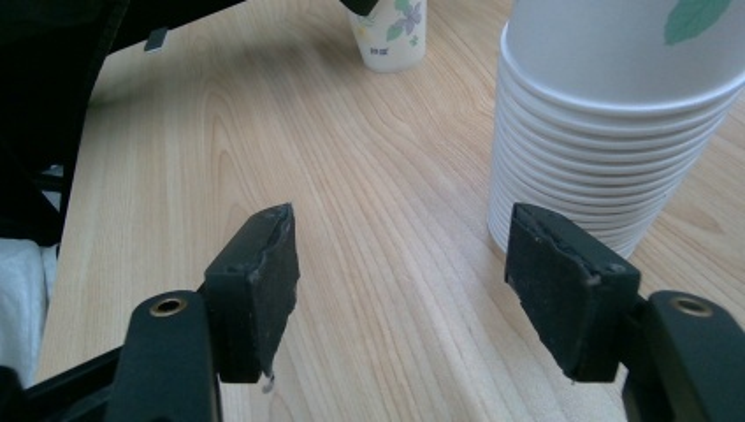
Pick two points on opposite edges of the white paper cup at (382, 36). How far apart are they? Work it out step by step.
Physical span ≈ 5.3 cm
Opposite edges: (355, 36), (424, 36)
Apparent span = 424 - 355 = 69 px
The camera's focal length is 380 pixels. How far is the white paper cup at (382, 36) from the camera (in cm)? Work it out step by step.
Distance from the camera = focal length * physical span / apparent span = 380 * 5.3 / 69 = 29.2 cm
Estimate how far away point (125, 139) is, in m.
0.329
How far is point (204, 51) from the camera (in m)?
0.397
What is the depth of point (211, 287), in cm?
6.6
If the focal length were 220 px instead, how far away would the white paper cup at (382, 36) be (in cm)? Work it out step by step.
Distance from the camera = focal length * physical span / apparent span = 220 * 5.3 / 69 = 16.9 cm
